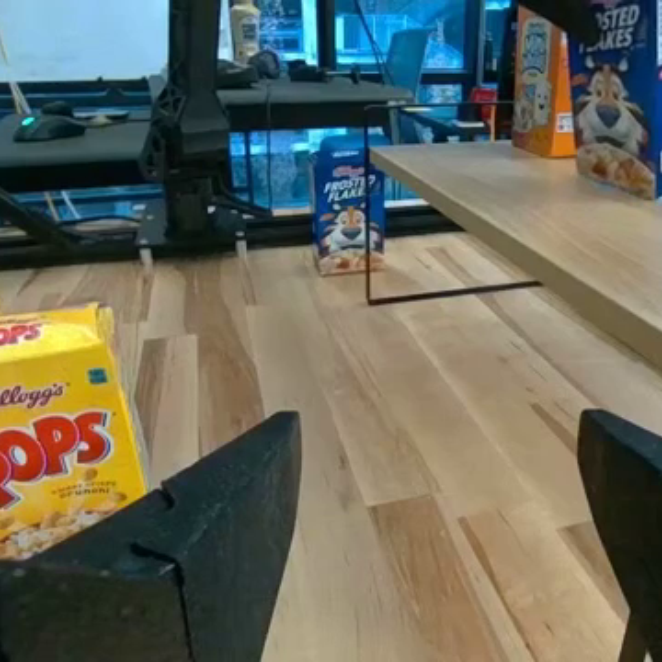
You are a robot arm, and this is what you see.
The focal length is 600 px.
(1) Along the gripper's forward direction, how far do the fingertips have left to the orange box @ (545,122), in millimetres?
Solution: 393 millimetres
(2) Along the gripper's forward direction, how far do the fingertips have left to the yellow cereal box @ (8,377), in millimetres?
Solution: 112 millimetres
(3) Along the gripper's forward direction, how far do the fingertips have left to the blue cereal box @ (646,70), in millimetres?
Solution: 256 millimetres
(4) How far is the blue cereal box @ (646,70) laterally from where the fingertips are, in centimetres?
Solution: Right 12.7 centimetres
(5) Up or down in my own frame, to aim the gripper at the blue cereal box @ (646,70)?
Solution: Up
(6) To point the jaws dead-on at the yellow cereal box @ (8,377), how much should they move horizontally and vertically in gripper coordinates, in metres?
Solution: Left 0.159 metres; down 0.042 metres
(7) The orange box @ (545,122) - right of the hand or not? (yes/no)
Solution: Yes
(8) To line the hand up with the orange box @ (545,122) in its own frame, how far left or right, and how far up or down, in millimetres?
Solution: Right 108 millimetres; up 45 millimetres
